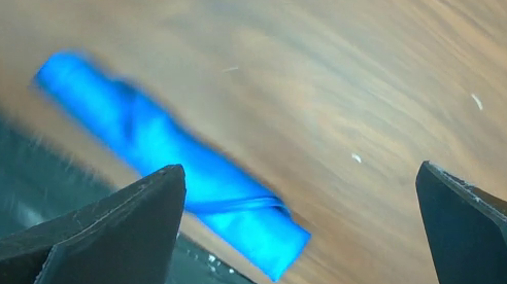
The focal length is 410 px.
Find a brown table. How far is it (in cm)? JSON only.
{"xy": [378, 5], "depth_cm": 39.9}
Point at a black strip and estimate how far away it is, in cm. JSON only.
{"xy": [7, 170], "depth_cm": 36.4}
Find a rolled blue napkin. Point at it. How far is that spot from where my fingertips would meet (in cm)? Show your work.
Where the fingertips would meet: at (300, 173), depth ≈ 14.9 cm
Rolled blue napkin: at (162, 147), depth ≈ 35.5 cm
Forward = object depth − fingertip depth = 35.5 − 14.9 = 20.6 cm
Right of the fingertips ≈ -12.3 cm
Down from the fingertips ≈ 0.2 cm
Distance = √(forward² + right² + down²) = √(20.6² + (-12.3)² + 0.2²) = 24.0 cm
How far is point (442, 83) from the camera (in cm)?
41.4
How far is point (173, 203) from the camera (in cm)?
13.5
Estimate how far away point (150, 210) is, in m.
0.116
